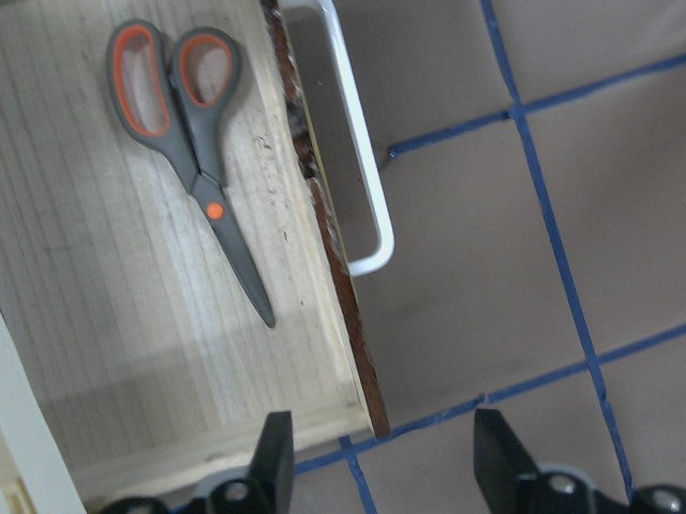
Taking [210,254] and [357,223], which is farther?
[357,223]

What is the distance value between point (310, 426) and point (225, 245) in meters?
0.120

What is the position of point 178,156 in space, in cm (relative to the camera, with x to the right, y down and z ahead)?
(-10.0, -6.0, 29.9)

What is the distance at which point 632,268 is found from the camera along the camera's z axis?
1.501ft

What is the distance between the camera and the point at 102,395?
1.006ft

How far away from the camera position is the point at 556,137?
1.458ft

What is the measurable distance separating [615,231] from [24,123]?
0.469m

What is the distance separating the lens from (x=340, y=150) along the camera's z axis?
43.2 centimetres

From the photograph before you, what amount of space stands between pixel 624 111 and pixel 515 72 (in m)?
0.107

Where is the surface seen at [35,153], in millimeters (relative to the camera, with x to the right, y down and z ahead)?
(-184, -62, 295)

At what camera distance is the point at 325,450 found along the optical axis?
0.448 m

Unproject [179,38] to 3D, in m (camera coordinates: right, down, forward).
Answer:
(-0.101, -0.133, 0.302)

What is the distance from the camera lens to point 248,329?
1.038ft

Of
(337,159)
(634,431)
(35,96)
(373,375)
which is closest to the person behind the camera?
(373,375)

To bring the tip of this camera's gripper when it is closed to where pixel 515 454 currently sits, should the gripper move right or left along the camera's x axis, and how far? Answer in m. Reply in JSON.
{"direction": "right", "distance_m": 0.031}

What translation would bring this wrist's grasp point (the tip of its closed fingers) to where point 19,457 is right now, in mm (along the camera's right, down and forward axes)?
(-144, 24, 41)

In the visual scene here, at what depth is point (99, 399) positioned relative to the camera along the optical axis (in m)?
0.307

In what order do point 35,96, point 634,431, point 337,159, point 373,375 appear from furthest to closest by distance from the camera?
point 634,431
point 337,159
point 35,96
point 373,375

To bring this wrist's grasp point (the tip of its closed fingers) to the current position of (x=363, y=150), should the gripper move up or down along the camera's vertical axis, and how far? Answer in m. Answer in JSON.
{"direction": "up", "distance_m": 0.119}

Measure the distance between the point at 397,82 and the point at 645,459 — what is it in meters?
0.422

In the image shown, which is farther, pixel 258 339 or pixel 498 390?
pixel 498 390

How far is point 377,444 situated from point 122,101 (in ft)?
1.134

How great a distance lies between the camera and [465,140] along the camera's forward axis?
17.27 inches

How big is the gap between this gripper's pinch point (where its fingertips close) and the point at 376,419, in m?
0.107

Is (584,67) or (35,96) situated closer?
(35,96)

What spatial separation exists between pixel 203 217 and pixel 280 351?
0.098 metres

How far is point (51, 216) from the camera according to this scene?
298 mm
